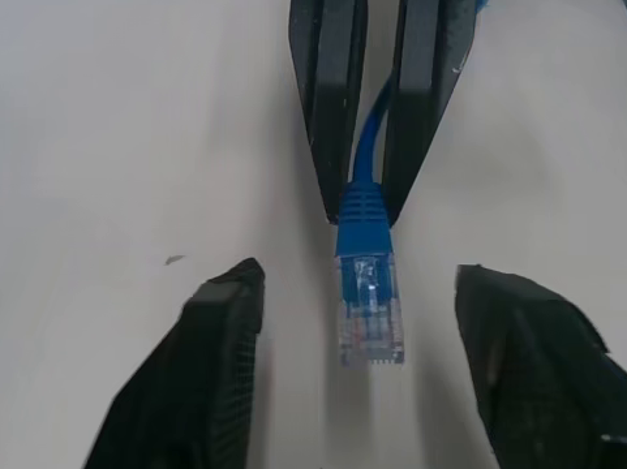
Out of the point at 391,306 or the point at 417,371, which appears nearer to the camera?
the point at 391,306

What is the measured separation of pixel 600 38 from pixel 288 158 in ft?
0.418

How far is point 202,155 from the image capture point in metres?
0.188

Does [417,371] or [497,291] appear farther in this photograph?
[417,371]

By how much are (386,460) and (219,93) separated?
14.8cm

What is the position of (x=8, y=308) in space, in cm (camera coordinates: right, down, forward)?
(-9.9, 2.4, 16.6)

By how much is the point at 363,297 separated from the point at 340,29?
0.055 m

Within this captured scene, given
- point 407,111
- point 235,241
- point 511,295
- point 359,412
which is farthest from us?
point 235,241

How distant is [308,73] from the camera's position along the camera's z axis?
0.351 feet

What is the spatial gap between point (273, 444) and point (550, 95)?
0.148 m

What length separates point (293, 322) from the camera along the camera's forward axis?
5.75 inches

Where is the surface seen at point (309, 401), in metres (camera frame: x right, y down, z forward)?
(-0.001, 0.044, 0.133)

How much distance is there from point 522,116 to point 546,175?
27 millimetres

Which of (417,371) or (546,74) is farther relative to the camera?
(546,74)

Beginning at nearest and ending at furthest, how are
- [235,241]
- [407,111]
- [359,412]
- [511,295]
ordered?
1. [511,295]
2. [407,111]
3. [359,412]
4. [235,241]

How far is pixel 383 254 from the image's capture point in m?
0.100

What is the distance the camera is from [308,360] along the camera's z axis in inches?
5.47

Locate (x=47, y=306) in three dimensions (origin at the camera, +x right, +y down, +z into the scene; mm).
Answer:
(-85, 23, 163)

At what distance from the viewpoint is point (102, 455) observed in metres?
0.065

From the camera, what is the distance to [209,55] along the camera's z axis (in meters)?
0.218

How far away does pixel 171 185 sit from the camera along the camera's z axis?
18.2cm

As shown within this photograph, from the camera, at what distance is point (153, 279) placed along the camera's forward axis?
0.162 metres

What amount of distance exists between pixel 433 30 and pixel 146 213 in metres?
0.115
